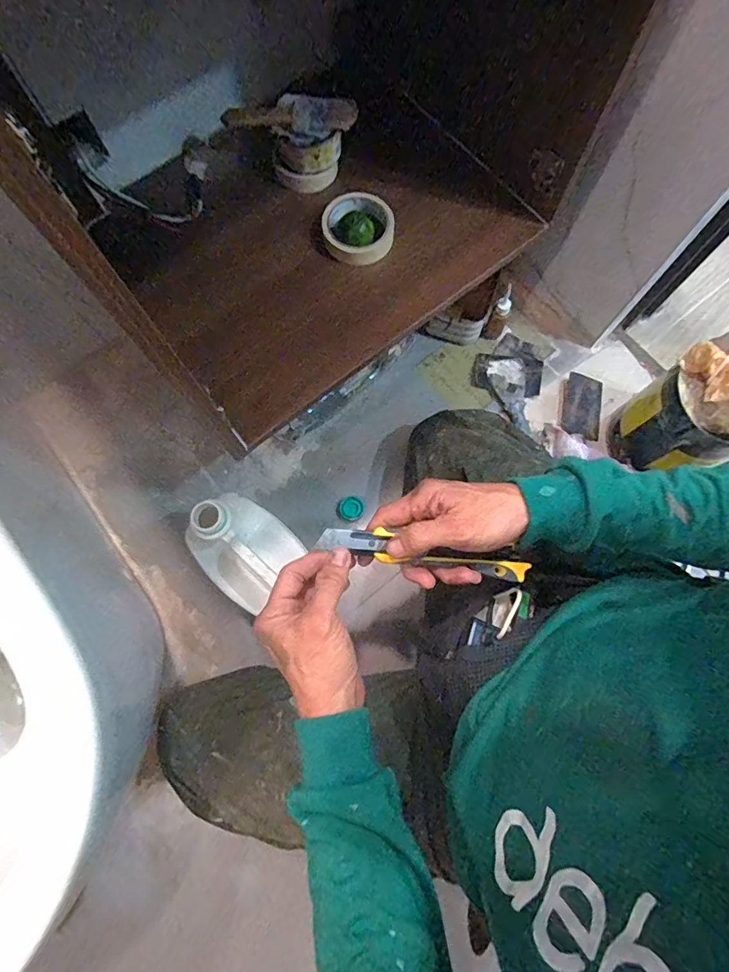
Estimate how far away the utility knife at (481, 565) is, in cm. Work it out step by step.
Edges: (323, 534), (526, 576)
True size across the line of sight ≈ 17.5 cm
Apparent size = √((526 − 323)² + (576 − 534)²) = 207 px
Focal length ≈ 480 px
Depth = focal length × true size / apparent size = 480 × 17.5 / 207 = 40.6 cm
